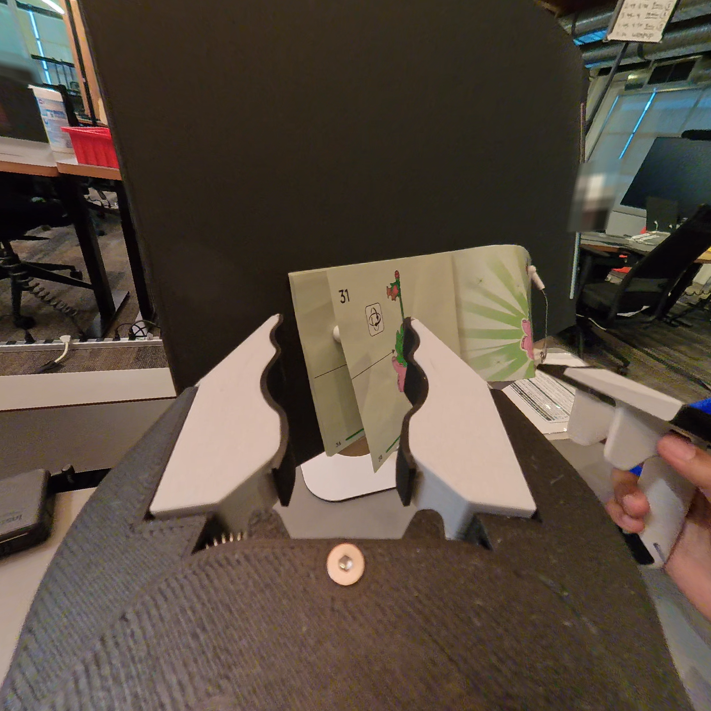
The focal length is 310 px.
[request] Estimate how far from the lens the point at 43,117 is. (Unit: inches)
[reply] ~48.6 in
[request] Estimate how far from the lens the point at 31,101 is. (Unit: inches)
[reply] ~57.6 in
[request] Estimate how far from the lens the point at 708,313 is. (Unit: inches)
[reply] ~147.7 in
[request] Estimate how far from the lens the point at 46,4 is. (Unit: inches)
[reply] ~138.1 in
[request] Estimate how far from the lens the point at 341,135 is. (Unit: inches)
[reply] ~6.2 in
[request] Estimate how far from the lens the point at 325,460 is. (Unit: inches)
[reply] ~13.5 in
